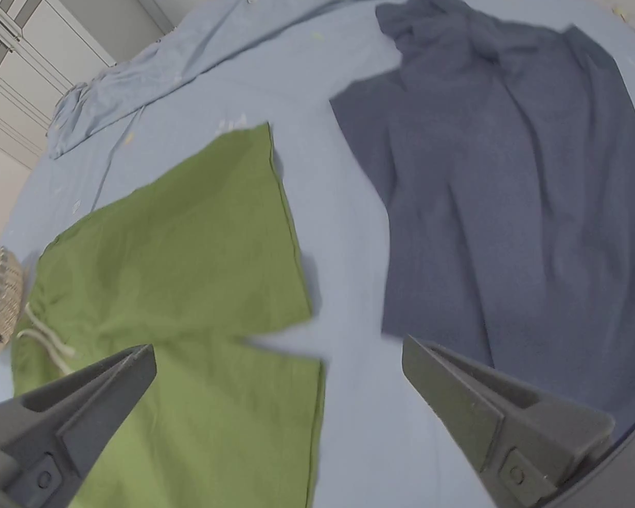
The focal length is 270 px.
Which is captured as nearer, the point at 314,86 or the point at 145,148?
the point at 314,86

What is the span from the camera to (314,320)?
0.21 meters

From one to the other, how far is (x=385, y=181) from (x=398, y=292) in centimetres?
9.7

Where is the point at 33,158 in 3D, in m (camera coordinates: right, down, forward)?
(-2.134, -0.656, 1.221)

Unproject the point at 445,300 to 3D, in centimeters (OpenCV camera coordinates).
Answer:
(8.6, 3.2, 17.5)

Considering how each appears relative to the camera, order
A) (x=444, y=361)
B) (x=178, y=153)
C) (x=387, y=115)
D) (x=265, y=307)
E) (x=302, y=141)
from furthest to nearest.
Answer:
(x=178, y=153)
(x=302, y=141)
(x=387, y=115)
(x=265, y=307)
(x=444, y=361)

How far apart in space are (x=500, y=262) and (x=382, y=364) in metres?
0.10

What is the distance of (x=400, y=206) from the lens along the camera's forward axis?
0.21m

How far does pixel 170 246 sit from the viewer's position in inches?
10.32

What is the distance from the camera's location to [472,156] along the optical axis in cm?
19.9

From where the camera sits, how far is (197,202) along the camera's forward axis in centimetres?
28.1

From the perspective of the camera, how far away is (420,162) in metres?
0.21

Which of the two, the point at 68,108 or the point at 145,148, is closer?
the point at 145,148

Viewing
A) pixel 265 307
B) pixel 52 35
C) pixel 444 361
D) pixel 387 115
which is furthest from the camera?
pixel 52 35

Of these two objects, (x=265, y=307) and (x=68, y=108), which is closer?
(x=265, y=307)

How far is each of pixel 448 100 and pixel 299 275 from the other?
218 millimetres

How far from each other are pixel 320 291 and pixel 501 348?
0.442ft

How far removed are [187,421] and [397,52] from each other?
1.578ft

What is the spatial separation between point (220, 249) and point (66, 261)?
228mm

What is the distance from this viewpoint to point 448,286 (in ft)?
0.58

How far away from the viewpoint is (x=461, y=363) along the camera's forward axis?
75 mm

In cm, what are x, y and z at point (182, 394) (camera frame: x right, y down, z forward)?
(-11.5, 13.0, 20.7)

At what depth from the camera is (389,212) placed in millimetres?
219
